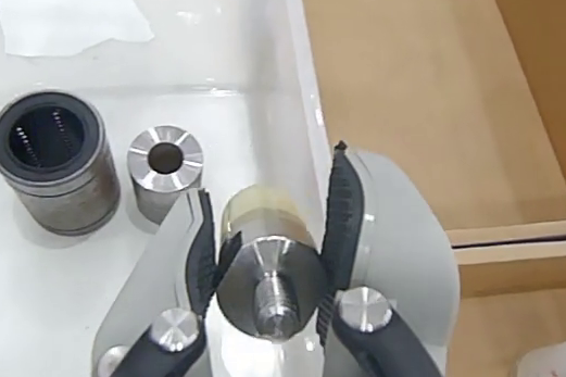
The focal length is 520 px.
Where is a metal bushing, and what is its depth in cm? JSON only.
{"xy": [48, 143], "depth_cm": 27.5}
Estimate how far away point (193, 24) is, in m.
0.291
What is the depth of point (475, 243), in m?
0.258
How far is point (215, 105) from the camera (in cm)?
34.2
